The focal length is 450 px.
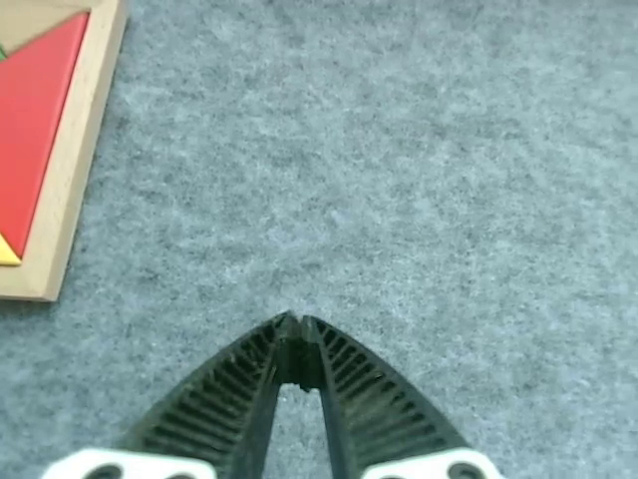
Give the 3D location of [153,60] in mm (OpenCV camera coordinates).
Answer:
(-70, -70, 177)

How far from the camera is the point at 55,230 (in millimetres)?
145

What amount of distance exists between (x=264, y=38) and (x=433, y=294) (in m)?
0.12

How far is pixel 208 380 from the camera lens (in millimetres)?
96

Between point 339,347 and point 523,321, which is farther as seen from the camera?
point 523,321

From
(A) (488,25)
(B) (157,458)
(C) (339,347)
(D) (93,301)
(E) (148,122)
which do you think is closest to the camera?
(B) (157,458)

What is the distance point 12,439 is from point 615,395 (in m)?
0.19

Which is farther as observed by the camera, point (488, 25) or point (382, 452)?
point (488, 25)

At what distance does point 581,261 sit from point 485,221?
0.118ft

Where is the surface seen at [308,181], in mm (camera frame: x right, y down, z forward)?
(-8, -21, 164)

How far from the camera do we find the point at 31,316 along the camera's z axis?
5.70 inches

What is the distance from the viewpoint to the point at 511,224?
0.16 metres

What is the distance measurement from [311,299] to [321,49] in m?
0.10

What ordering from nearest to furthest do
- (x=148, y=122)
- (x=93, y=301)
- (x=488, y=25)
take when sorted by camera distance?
(x=93, y=301) → (x=148, y=122) → (x=488, y=25)

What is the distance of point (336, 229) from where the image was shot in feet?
0.52

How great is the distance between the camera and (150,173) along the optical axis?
162 millimetres

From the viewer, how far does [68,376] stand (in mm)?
140

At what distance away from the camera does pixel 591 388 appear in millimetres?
146

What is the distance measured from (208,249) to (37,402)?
68mm

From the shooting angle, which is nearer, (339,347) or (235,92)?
(339,347)

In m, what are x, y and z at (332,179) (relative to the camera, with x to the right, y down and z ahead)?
(0.001, -0.022, 0.165)

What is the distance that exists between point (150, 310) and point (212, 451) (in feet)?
0.26

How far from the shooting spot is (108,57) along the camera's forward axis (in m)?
0.17
